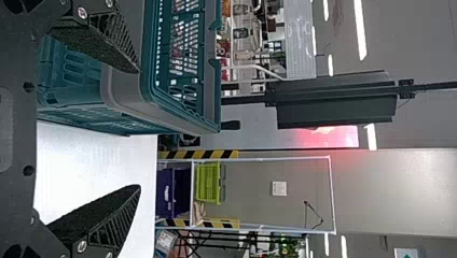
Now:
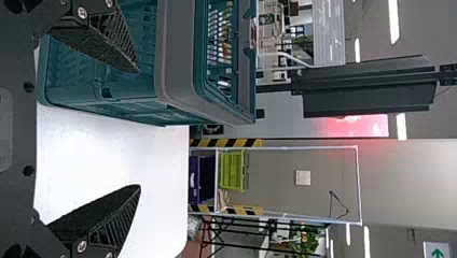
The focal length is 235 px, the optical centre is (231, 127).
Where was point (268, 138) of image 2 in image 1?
[246, 149]
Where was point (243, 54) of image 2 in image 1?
[208, 64]
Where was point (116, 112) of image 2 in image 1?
[72, 120]
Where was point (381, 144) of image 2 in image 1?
[352, 154]
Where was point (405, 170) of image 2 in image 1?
[375, 179]
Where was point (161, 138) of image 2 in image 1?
[125, 148]
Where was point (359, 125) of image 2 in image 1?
[333, 136]
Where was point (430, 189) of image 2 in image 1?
[397, 197]
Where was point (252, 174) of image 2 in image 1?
[229, 186]
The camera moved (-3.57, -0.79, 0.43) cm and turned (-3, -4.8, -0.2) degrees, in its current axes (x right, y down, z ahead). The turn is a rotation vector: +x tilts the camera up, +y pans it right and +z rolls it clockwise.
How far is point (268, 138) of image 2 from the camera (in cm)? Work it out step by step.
Match in image 1: (246, 149)
Lens distortion: small
Without the rotation = (246, 149) rotated by (3, 4.8, 0.2) degrees = (266, 137)
Parallax in x = 266 - 268 = -2 px, too small to triangulate
Estimated depth ≈ 227.7 cm
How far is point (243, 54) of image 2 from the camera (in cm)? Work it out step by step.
Match in image 1: (208, 64)
Lens distortion: small
Without the rotation = (208, 64) rotated by (3, 4.8, 0.2) degrees = (228, 51)
Parallax in x = 228 - 243 = -15 px
Pixels from centre = 228 - 231 = -3 px
Depth = (focal length · move right - pixels from centre · move ahead) / parallax = (235 · (-3.57) - (-3) · 0.43) / (-15) = (-838.95 - (-1.29)) / (-15) = -837.66 / (-15) = 55.8 cm
